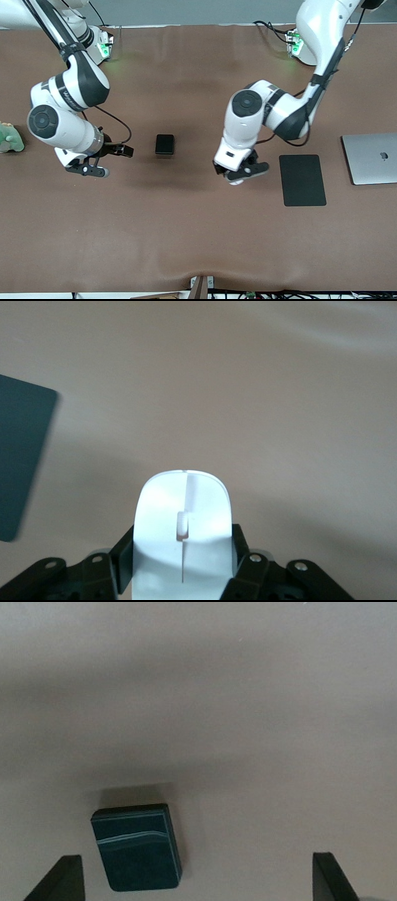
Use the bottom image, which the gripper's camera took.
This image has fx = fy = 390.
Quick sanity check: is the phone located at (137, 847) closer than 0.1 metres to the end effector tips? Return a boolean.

false

